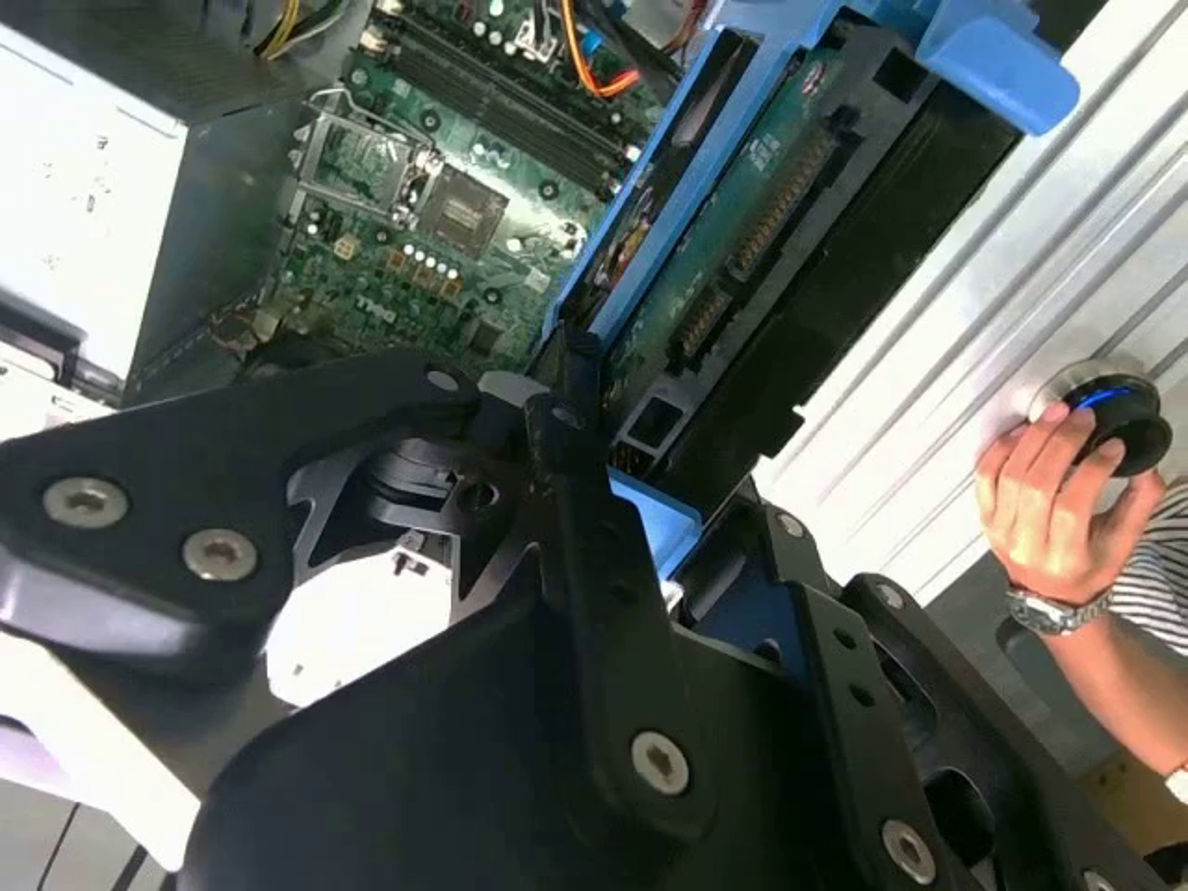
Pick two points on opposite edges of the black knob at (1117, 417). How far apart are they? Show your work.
Real span ≈ 6.3 cm
Endpoints: (1107, 376), (1132, 475)
Span in pixels = √((1132 - 1107)² + (475 - 376)²) = 102 px
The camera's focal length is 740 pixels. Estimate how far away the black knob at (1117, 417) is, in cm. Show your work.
Depth = focal length × real span / span in pixels = 740 × 6.3 / 102 = 45.7 cm
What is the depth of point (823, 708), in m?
0.08
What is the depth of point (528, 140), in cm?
40.4
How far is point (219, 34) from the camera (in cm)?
38.5
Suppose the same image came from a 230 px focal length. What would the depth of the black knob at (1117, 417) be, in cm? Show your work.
Depth = focal length × real span / span in pixels = 230 × 6.3 / 102 = 14.2 cm
